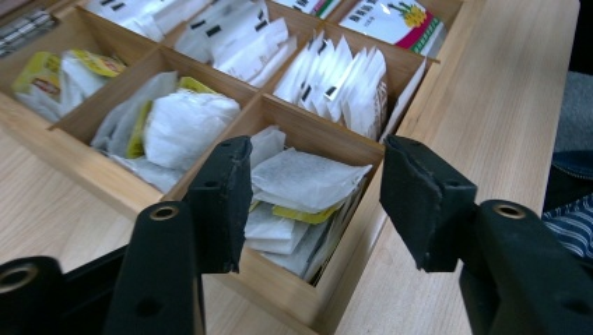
1. Farther one, the flat white tea bag at pixel [308, 176] or point [277, 49]?
I think point [277, 49].
2. I'd like the distance from the camera to point [506, 303]. Report lengths in cm.
Estimated at 5.6 cm.
3. What is the distance between the camera and point [42, 73] in cm?
18.1 cm from the camera.
4. Point [106, 64] — depth in cm?
The depth is 18.9 cm.
5. Quick one: depth of point [42, 143] in cm?
I'd say 13.3 cm.
6. Which is nearer in depth, point [355, 219] or point [200, 95]?
Point [355, 219] is closer to the camera.
7. I need the actual distance from point [42, 143] to the flat white tea bag at pixel [308, 176], not the on-screen one. Report lengths in cm.
It's about 11.9 cm.
